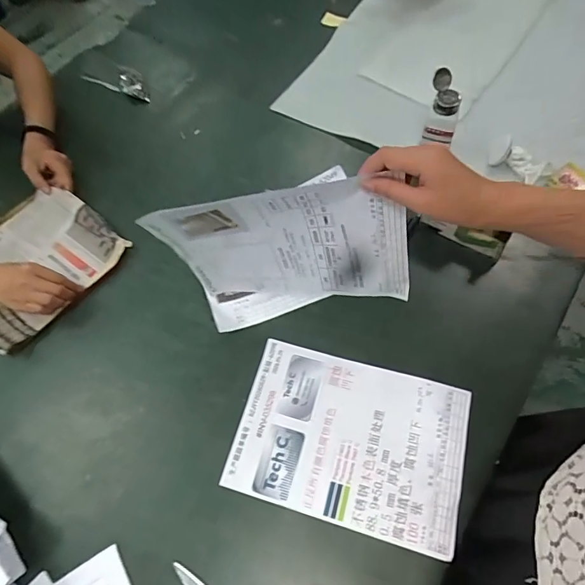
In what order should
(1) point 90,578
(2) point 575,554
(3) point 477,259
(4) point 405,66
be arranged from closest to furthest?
1. (2) point 575,554
2. (1) point 90,578
3. (3) point 477,259
4. (4) point 405,66

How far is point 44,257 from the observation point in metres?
0.72

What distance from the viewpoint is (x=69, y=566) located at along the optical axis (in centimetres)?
51.6

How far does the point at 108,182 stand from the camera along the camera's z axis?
2.656 ft

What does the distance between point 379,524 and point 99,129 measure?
82.4 centimetres

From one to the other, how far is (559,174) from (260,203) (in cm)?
54.6

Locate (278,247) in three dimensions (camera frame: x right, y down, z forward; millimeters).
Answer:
(-17, -58, 536)

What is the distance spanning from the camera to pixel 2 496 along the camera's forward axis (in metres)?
0.54

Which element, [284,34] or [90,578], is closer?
[90,578]

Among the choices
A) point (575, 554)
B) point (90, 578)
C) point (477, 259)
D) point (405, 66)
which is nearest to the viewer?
point (575, 554)

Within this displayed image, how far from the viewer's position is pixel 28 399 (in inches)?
23.60

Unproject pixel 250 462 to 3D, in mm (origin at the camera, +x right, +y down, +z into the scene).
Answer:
(-56, 225, 559)

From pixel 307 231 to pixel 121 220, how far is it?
40.6 cm

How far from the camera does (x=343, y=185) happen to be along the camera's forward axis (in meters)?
0.43

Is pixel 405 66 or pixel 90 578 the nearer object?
pixel 90 578

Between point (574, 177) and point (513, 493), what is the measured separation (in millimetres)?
529

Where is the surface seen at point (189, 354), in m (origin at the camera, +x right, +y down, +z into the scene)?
(-0.152, 0.091, 0.620)

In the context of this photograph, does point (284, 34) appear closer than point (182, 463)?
No

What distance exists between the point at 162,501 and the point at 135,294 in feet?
1.01

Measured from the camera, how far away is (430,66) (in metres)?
0.97

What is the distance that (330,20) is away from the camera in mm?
909

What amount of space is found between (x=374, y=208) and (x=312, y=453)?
326 millimetres

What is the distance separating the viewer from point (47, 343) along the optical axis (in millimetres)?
650
